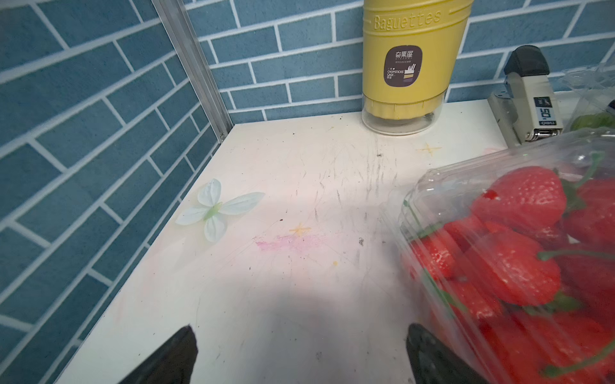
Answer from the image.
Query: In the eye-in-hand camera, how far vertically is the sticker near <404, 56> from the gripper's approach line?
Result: 0.118 meters up.
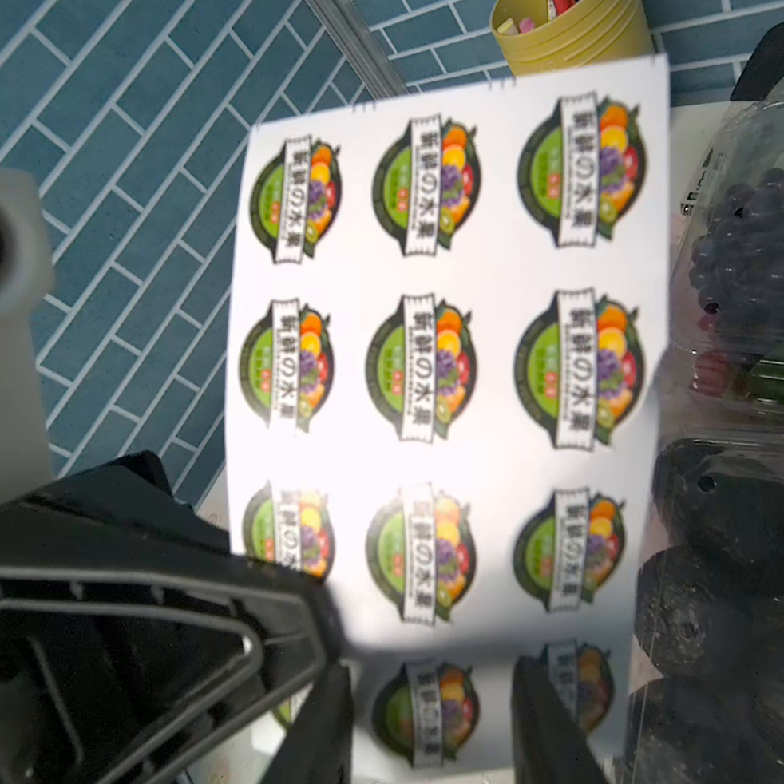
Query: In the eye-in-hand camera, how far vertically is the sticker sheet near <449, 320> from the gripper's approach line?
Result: 0.055 meters up.
